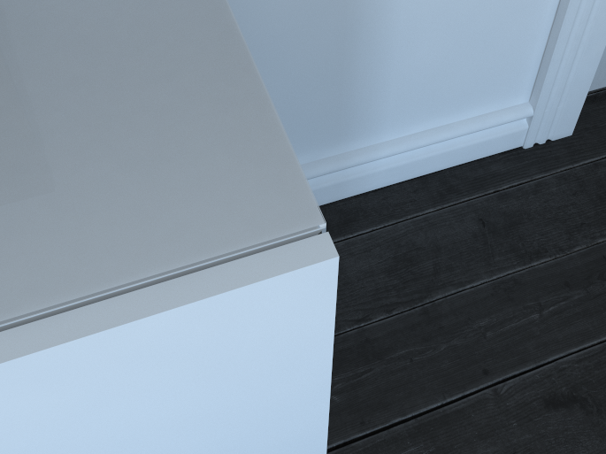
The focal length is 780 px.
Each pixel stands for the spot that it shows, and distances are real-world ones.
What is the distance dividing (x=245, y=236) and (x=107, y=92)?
101 inches

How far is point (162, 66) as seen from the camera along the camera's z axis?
10.1m

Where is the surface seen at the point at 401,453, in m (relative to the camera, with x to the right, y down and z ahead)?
(0.15, 0.34, 1.28)

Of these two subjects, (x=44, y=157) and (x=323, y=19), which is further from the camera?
(x=44, y=157)

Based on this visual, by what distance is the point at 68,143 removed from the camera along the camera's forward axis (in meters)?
9.76

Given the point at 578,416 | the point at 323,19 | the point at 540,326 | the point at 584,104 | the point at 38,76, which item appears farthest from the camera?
the point at 38,76

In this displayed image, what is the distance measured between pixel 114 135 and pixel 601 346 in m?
9.19

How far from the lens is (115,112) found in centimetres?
998

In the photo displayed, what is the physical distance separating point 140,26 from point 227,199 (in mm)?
2532

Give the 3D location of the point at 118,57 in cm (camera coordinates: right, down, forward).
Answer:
(-237, -215, 992)

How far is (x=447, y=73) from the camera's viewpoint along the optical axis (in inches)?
54.2

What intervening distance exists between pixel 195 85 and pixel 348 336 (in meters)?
9.26

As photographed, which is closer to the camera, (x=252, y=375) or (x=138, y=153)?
(x=252, y=375)

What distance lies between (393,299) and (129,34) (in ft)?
30.3

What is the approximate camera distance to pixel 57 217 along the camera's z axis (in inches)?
382

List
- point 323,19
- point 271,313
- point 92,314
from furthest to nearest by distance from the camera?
point 323,19 → point 271,313 → point 92,314

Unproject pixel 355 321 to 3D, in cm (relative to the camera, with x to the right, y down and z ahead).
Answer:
(9, 16, 140)

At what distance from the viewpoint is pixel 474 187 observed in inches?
61.6

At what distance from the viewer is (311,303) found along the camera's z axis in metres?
0.66

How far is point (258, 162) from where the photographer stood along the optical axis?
1051 cm

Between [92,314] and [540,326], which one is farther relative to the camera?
[540,326]

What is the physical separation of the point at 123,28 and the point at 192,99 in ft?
4.16

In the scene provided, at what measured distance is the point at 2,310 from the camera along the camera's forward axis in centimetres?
932
